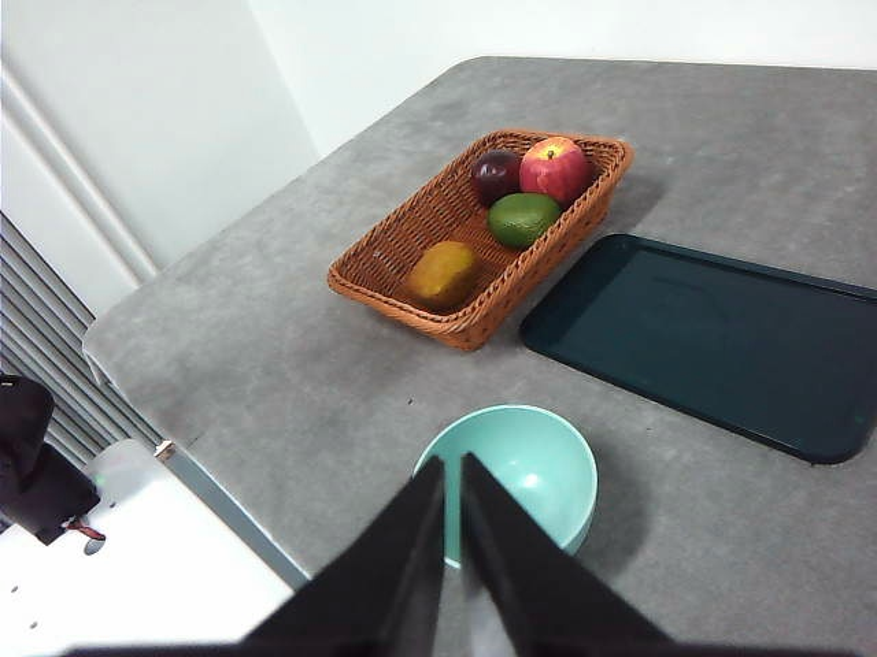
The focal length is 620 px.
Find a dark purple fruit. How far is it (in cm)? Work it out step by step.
Location: (498, 175)
Endpoints: (473, 187), (520, 161)
Size in pixels = √((520 − 473)² + (187 − 161)²) = 54 px
True size ≈ 5.6 cm
Distance = focal length × true size ÷ size in pixels = 620 × 5.6 ÷ 54 = 64.3 cm
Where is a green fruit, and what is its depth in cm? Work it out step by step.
Location: (524, 218)
Endpoints: (496, 240), (542, 194)
Size in pixels = √((542 − 496)² + (240 − 194)²) = 65 px
True size ≈ 6.1 cm
Distance = focal length × true size ÷ size in pixels = 620 × 6.1 ÷ 65 = 58.2 cm
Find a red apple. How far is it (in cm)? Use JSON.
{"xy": [555, 167], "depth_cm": 59.9}
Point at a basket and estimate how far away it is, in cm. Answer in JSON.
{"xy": [398, 260], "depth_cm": 64.9}
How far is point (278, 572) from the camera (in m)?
0.45
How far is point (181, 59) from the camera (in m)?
1.34
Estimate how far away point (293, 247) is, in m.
0.78
